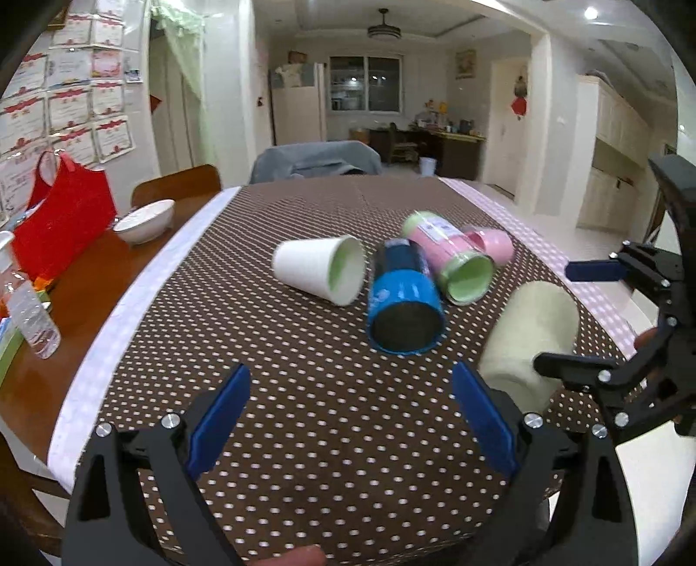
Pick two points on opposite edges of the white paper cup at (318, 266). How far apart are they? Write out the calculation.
True size: about 6.1 cm
Opposite edges: (308, 293), (331, 237)
Size in the image = sqrt((331 - 308)^2 + (293 - 237)^2) = 61 px
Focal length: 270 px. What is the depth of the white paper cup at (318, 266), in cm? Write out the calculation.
Depth = focal length * true size / size in the image = 270 * 6.1 / 61 = 27.0 cm
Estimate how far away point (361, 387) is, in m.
0.206
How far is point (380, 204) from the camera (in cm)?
54.2
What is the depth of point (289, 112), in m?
3.045
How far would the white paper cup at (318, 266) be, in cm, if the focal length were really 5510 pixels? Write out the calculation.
Depth = focal length * true size / size in the image = 5510 * 6.1 / 61 = 551.0 cm
